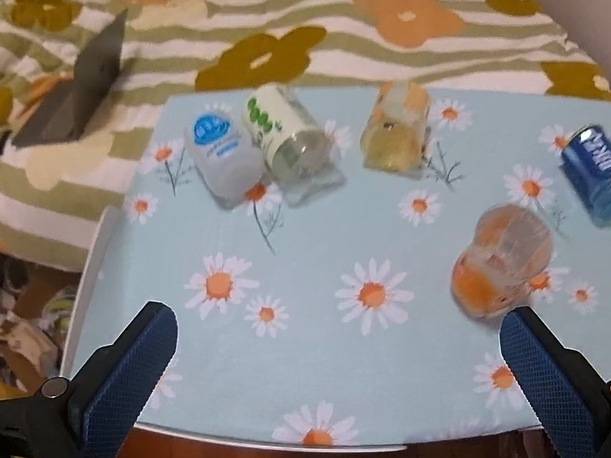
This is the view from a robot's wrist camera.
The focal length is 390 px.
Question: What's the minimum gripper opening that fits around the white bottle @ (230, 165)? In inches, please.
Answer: Around 2.2 in

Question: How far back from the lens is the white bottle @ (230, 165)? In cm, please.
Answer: Around 34.0 cm

